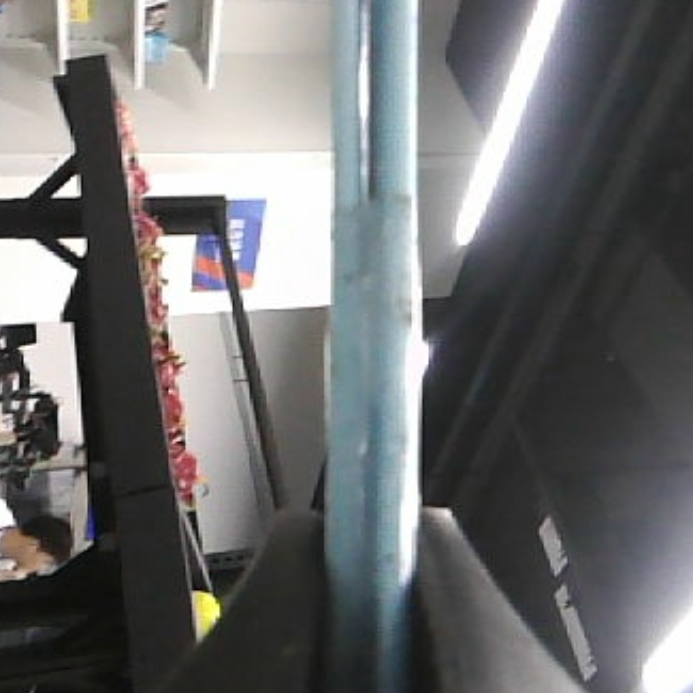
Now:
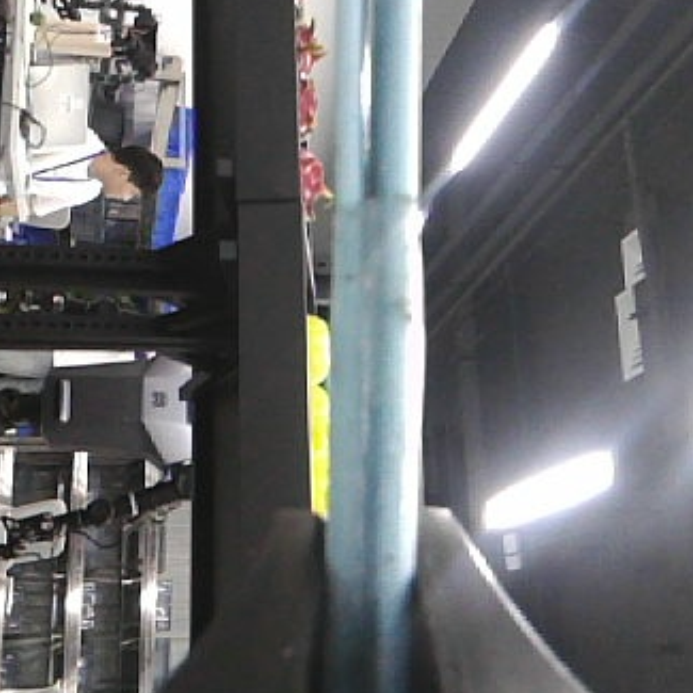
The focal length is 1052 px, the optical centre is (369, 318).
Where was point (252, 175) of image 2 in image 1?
[126, 473]
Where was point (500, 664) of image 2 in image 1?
on the gripper
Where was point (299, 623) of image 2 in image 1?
on the gripper
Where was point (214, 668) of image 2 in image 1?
on the gripper
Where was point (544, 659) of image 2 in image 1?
on the gripper
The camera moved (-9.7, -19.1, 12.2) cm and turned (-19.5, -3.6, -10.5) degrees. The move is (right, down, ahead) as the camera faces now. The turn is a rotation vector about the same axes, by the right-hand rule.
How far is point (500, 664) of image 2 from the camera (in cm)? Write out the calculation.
Same point in image 1: it moves with the camera, so can't triangulate
Depth by eye ≈ 8.5 cm
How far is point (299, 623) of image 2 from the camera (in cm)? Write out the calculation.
Same point in image 1: it moves with the camera, so can't triangulate
Depth by eye ≈ 9.2 cm
